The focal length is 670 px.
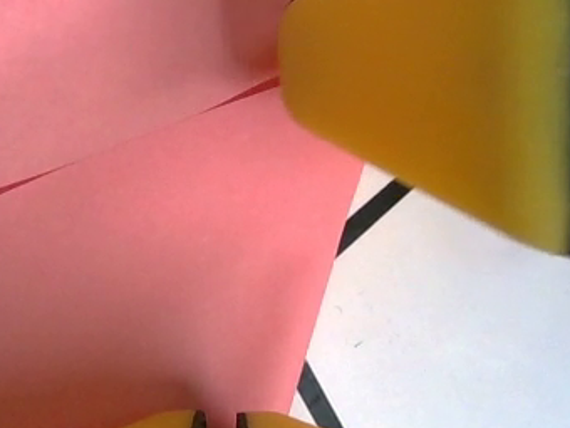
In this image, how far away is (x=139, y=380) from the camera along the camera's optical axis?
3.53 inches

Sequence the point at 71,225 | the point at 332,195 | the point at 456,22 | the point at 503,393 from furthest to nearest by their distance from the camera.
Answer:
the point at 503,393
the point at 332,195
the point at 71,225
the point at 456,22

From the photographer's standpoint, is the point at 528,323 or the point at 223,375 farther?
the point at 528,323

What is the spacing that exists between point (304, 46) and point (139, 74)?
2.4 cm

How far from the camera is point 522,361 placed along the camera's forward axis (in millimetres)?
142

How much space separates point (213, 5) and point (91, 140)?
0.092 ft

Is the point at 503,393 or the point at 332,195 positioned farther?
the point at 503,393

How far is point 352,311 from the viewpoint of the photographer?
0.114 meters

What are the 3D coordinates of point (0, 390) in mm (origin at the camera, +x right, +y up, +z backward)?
(-35, -22, -79)

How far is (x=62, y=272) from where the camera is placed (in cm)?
8.3

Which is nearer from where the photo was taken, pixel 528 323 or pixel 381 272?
pixel 381 272

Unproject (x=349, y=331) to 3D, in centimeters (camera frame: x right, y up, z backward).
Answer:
(1.1, -2.0, -11.3)

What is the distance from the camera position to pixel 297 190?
10.6 centimetres

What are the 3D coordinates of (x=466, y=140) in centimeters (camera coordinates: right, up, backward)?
(1.7, 0.7, -6.5)

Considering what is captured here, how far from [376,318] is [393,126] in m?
0.053

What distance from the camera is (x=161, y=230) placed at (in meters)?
0.092

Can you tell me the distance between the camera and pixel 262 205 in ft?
0.334

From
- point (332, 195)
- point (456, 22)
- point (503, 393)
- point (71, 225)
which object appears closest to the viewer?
point (456, 22)

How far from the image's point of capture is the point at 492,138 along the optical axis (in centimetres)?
6.3

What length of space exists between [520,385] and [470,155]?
0.092 metres

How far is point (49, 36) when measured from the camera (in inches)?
3.21
